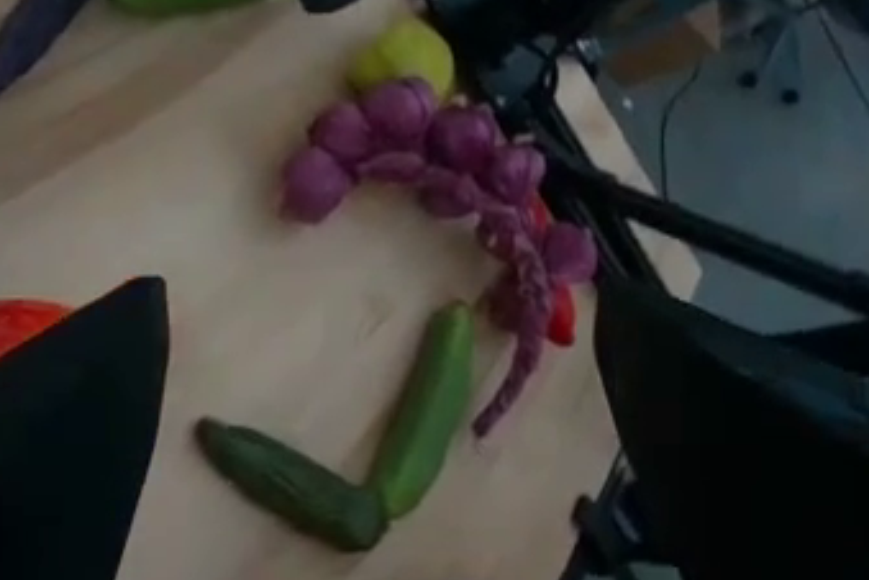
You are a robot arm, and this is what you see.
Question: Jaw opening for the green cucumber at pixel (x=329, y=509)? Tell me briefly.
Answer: Around 0.037 metres across.

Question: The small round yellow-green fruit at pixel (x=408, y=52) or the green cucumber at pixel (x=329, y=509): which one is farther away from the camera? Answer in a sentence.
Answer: The small round yellow-green fruit sits farther back.

